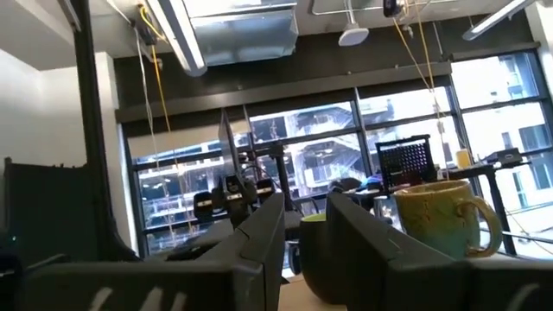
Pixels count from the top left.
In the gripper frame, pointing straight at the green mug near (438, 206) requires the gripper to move down.
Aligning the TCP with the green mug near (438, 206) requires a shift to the right.
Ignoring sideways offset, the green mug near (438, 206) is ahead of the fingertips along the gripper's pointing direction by 0.215 m.
